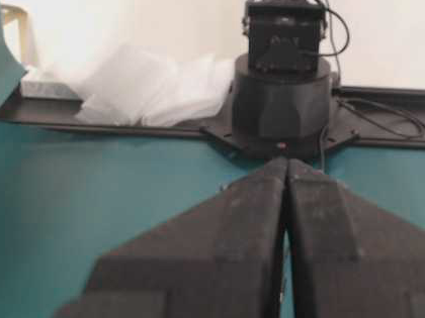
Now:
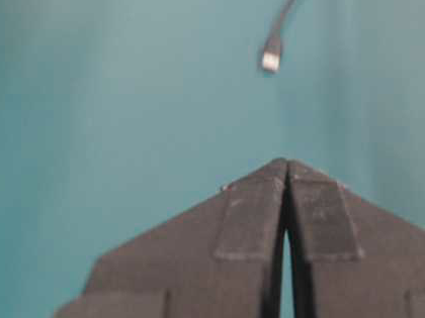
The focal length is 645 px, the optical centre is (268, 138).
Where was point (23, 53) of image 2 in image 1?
[60, 283]
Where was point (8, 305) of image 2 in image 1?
out of view
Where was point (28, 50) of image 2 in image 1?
[64, 282]
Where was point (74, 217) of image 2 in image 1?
out of view
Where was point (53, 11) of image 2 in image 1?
[88, 248]
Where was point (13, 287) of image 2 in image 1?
out of view
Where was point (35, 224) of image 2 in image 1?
out of view
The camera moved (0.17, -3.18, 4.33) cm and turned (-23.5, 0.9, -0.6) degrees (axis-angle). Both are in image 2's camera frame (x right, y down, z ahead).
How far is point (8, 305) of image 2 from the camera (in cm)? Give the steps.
In image 1: out of view, so can't triangulate
Estimated depth ≈ 30.3 cm
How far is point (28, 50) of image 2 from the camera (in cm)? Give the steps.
In image 1: (64, 282)
Lens distortion: small
Corrected for the turn = (64, 282) rotated by (23.5, -0.9, 0.6) degrees = (54, 11)
Parallax in y = 11 − 50 = -39 px
Pixels from centre = 11 − 138 = -127 px
Depth = (focal length × move down − pixels from centre × move ahead) / parallax = (645 × (-3.18) − (-127) × 4.33) / (-39) = (-2051.1 − (-549.91)) / (-39) = -1501.19 / (-39) = 38.5 cm
